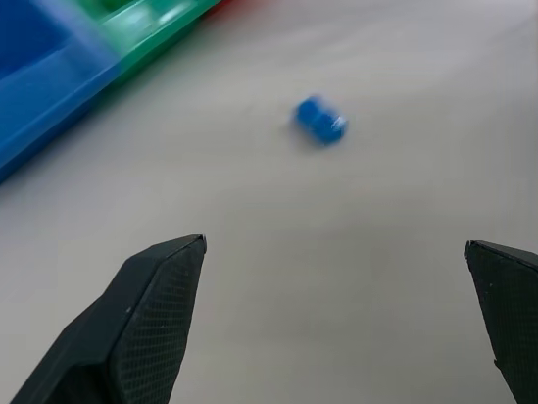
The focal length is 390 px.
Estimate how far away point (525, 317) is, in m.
0.07
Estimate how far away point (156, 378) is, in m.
0.07
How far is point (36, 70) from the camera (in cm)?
18.0
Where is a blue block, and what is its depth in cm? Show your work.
Position in the image: (320, 120)
Opposite edges: (309, 133), (332, 107)
Size in pixels = √((332 - 309)² + (133 - 107)²) = 35 px
Actual size ≈ 1.9 cm
Depth = focal length × actual size / size in pixels = 390 × 1.9 / 35 = 21.2 cm
